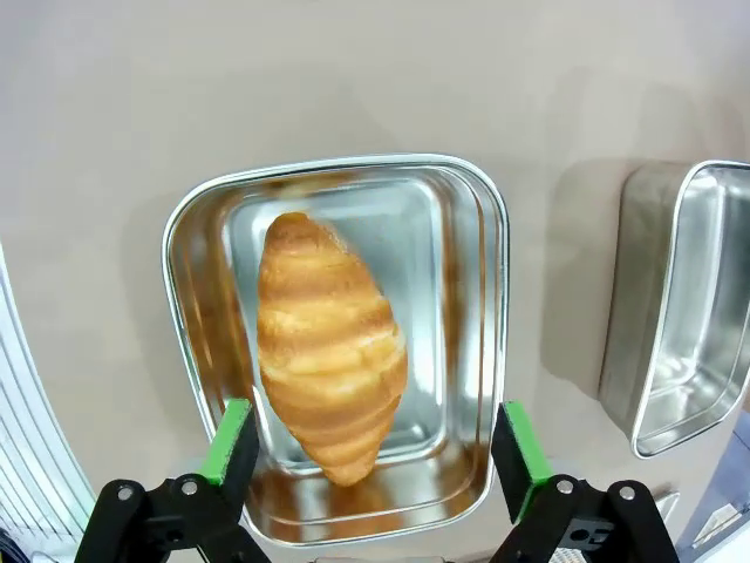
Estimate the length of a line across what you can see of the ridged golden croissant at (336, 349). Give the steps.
Actual size ≈ 6.6 cm
Endpoints: (258, 349), (406, 349)
Size in the image = 406 - 258 = 148 px
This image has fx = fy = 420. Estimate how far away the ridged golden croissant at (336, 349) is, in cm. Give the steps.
Distance = focal length * actual size / size in the image = 420 * 6.6 / 148 = 18.7 cm
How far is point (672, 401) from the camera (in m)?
0.248
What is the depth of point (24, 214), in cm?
16.9
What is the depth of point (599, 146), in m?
0.204
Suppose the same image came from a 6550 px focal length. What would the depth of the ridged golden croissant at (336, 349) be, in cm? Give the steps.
Distance = focal length * actual size / size in the image = 6550 * 6.6 / 148 = 292.1 cm
